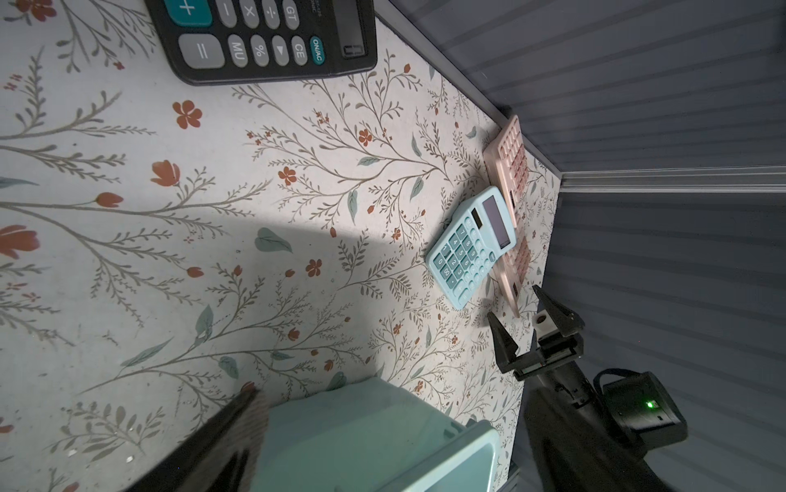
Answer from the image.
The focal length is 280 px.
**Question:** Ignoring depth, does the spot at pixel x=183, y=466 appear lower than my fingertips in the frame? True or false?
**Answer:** True.

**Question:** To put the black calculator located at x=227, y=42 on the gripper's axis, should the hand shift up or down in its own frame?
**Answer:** The gripper should go up.

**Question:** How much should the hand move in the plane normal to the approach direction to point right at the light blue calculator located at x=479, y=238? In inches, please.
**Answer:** Go 5.0 inches right and 3.4 inches down.

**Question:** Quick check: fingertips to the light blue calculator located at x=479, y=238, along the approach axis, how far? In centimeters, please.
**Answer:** About 30.2 centimeters.

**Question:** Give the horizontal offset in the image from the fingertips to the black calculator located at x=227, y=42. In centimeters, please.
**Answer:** I'd say 10.7 centimeters left.

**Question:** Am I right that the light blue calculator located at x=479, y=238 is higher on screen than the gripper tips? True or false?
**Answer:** True.

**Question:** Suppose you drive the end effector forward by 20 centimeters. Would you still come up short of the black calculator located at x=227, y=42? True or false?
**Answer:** false

